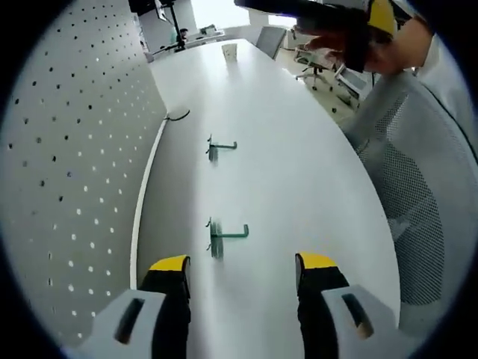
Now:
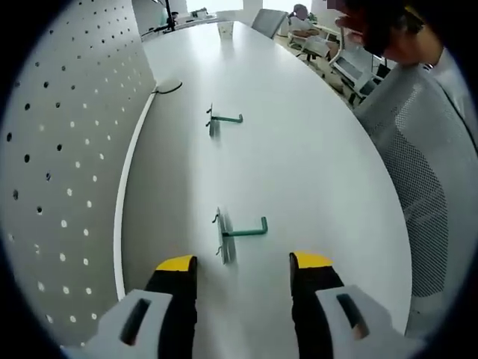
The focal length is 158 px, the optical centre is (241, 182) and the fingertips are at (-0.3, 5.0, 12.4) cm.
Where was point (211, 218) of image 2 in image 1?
[205, 223]
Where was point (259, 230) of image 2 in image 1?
[241, 234]
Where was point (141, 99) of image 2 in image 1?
[154, 126]
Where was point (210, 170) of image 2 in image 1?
[208, 187]
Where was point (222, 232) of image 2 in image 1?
[211, 234]
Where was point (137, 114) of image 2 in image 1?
[152, 139]
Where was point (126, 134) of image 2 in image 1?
[143, 157]
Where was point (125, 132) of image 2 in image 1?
[142, 155]
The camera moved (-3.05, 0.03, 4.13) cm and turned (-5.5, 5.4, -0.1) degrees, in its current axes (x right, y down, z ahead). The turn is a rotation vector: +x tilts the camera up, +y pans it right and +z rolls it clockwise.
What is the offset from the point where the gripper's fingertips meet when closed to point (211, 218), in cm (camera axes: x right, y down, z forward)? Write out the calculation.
In image 1: (205, 223)
Lens distortion: small
Corrected for the turn = (205, 223) rotated by (5.5, -5.4, 0.1) degrees = (190, 208)
Shift in x = 190 - 211 = -21 px
Pixels from centre = 190 - 241 = -51 px
Depth = (focal length * move right - pixels from centre * move ahead) / shift = (158 * (-3.05) - (-51) * 4.13) / (-21) = (-481.9 - (-210.63)) / (-21) = -271.27 / (-21) = 12.9 cm
Right of the camera = (x - centre x) * depth / focal length = (211 - 241) * 12.9 / 158 = -2.4 cm
Down from the camera = (y - centre y) * depth / focal length = (218 - 182) * 12.9 / 158 = 2.9 cm
Offset = (right, down, depth) - fingertips = (-2.4, 2.9, 12.9) - (-0.3, 5.0, 12.4) = (-2.1, -2.1, 0.5) cm
Between the fingers? no
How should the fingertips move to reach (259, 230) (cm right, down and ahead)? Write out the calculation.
In image 1: (241, 234)
Lens distortion: small
Corrected for the turn = (241, 234) rotated by (5.5, -5.4, 0.1) degrees = (226, 218)
Shift in x = 226 - 259 = -33 px
Pixels from centre = 226 - 241 = -15 px
Depth = (focal length * move right - pixels from centre * move ahead) / shift = (158 * (-3.05) - (-15) * 4.13) / (-33) = (-481.9 - (-61.95)) / (-33) = -419.95 / (-33) = 12.7 cm
Right of the camera ≈ 1.5 cm
Down from the camera ≈ 4.0 cm
Offset = (right, down, depth) - fingertips = (1.5, 4.0, 12.7) - (-0.3, 5.0, 12.4) = (1.8, -1.0, 0.3) cm
Between the fingers? maybe
